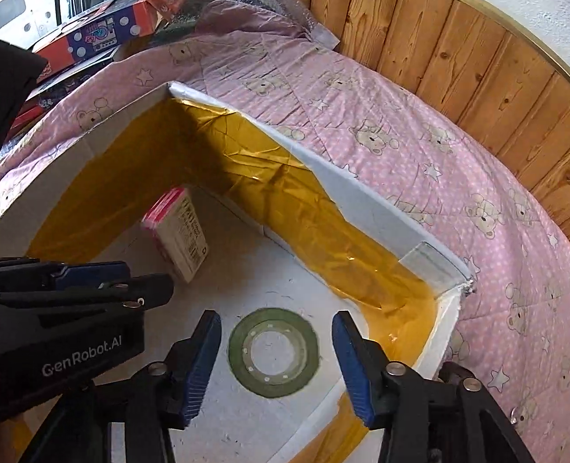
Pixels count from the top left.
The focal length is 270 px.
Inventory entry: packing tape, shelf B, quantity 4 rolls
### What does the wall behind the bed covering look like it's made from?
It looks like it's made of wooden boards.

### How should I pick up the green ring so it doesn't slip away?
Grip it by its outer rim

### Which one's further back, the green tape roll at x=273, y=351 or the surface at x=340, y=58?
That's the surface at x=340, y=58.

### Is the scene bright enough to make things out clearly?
Yes, the lighting is bright enough to see the main objects clearly.

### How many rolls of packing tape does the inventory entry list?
The entry lists 4 rolls of packing tape.

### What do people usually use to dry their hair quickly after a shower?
A hair dryer

